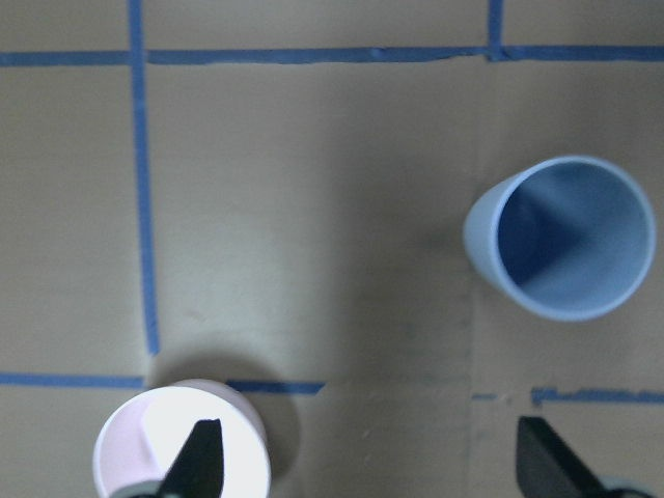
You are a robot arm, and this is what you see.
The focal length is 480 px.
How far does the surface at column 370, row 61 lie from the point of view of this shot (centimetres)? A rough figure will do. Roughly 33 centimetres from the viewpoint.
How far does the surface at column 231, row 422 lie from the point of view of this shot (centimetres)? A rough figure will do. Roughly 36 centimetres from the viewpoint.
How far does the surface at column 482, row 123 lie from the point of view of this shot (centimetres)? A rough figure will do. Roughly 33 centimetres from the viewpoint.
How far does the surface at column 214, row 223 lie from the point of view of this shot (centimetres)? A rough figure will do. Roughly 35 centimetres from the viewpoint.
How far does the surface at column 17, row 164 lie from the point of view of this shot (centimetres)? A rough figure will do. Roughly 35 centimetres from the viewpoint.
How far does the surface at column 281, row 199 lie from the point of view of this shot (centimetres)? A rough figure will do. Roughly 34 centimetres from the viewpoint.
